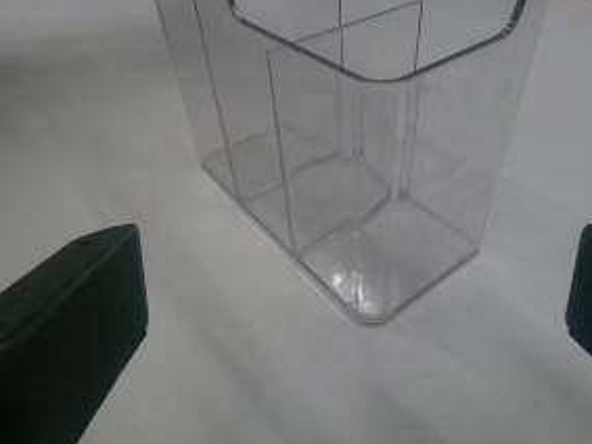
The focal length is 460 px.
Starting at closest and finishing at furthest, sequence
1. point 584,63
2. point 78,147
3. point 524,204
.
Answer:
point 524,204 < point 78,147 < point 584,63

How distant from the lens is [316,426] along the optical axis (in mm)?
127

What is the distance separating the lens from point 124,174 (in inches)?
8.68

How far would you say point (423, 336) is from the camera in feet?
0.478

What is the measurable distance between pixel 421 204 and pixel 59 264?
9.0 cm

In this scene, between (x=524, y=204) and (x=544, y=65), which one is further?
(x=544, y=65)

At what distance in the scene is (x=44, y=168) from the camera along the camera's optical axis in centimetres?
22.8

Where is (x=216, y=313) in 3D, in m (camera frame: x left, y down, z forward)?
(0.027, 0.031, 0.158)

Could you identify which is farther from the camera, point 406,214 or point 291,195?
point 291,195

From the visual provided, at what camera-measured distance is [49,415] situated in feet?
0.199

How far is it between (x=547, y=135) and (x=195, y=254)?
179 mm

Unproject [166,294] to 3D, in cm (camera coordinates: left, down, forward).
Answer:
(4.6, 2.6, 16.5)

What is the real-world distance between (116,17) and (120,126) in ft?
0.640

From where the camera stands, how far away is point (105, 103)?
0.276 metres

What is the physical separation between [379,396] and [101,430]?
0.261 ft

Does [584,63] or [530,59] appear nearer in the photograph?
[530,59]

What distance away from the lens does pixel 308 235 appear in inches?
5.98

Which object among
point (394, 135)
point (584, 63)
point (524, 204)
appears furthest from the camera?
point (584, 63)

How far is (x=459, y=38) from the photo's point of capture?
0.149m

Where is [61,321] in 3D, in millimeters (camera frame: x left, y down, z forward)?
(32, 14, 62)

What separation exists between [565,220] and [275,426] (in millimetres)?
137

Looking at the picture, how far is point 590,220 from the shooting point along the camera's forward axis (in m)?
0.177

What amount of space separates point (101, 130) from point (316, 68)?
18.9cm
